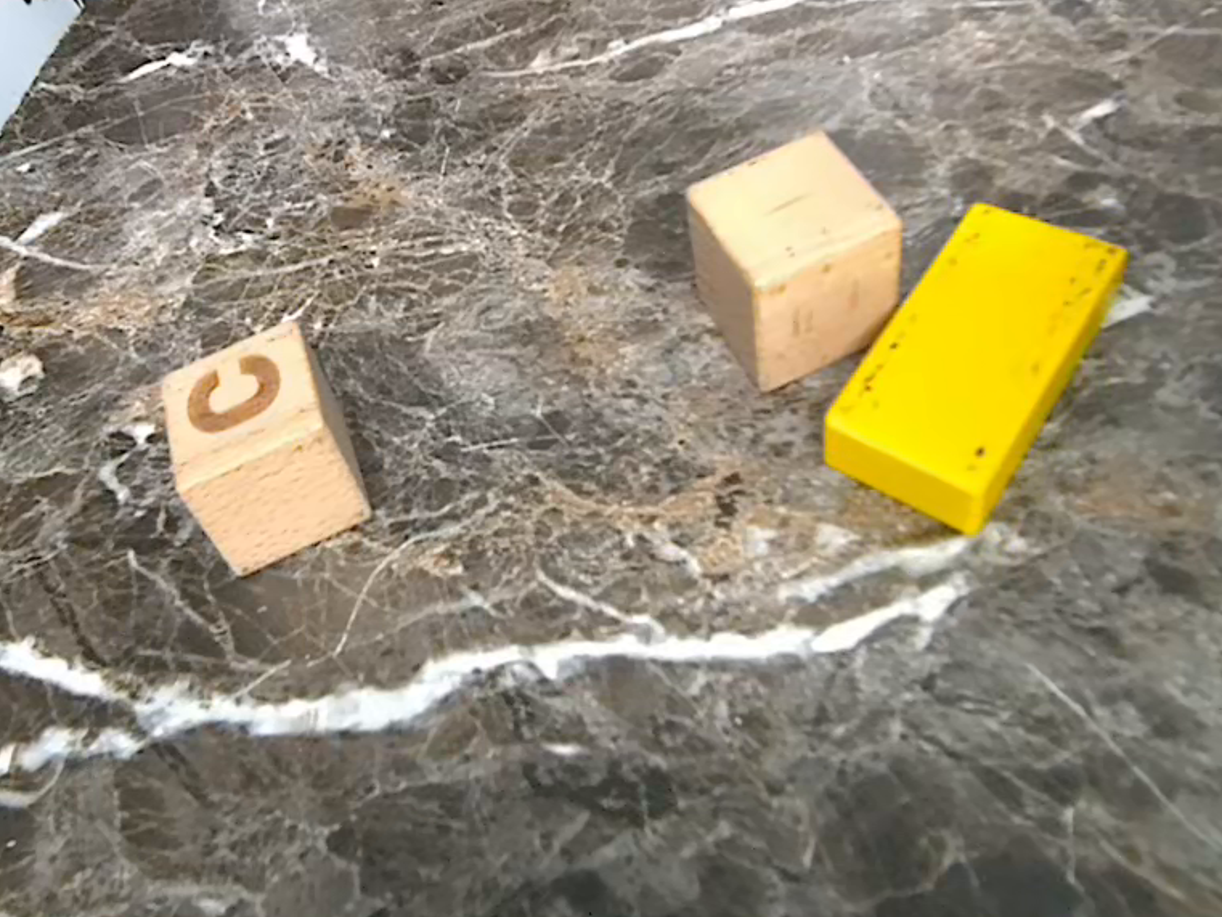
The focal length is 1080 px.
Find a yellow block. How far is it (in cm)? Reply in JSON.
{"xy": [954, 391], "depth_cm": 18.4}
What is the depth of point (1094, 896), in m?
0.147
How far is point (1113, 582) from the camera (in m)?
0.173
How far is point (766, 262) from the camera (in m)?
0.195
